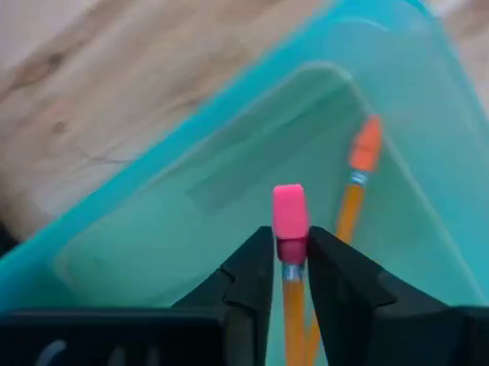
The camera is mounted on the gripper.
Loading items starting from the right side of the image, is the pink eraser seen at (290, 223) loaded after or before the orange pencil seen at (366, 151)? Answer: After.
Which vertical line of a 3x3 composition grid lies farther from the orange pencil seen at (366, 151): right or left? Answer: Left.
